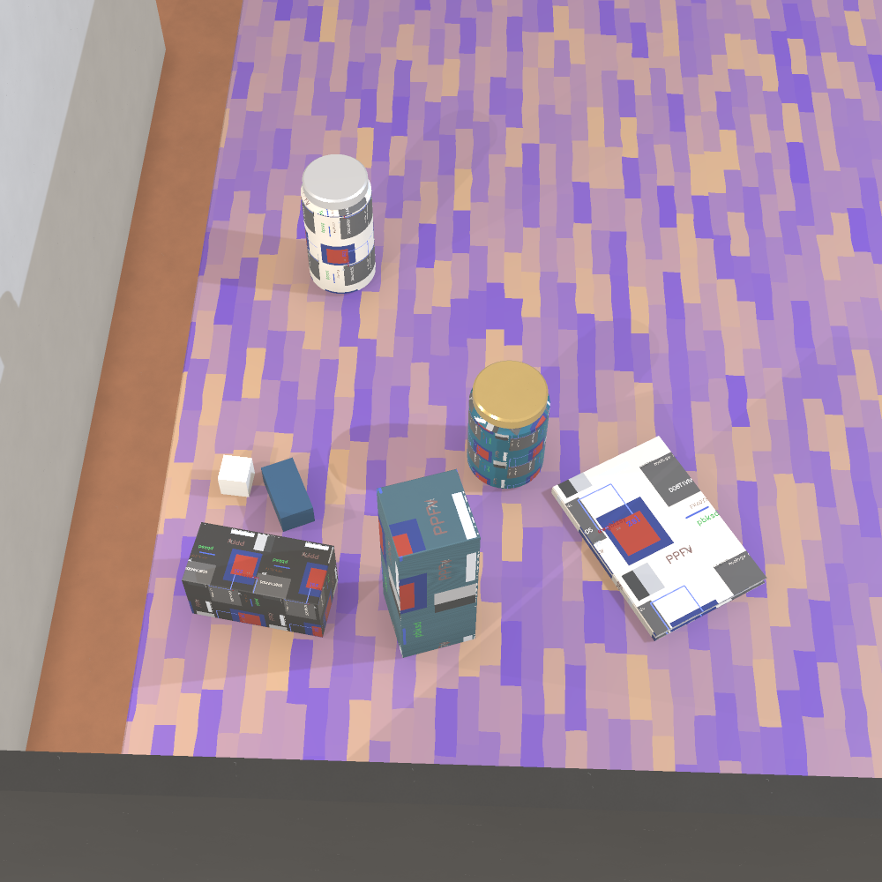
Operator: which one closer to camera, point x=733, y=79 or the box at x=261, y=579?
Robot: The box at x=261, y=579.
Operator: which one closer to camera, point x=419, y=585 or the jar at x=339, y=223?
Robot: Point x=419, y=585.
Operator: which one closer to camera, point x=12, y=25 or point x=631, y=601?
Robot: Point x=631, y=601.
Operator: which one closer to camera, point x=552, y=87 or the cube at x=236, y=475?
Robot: The cube at x=236, y=475.
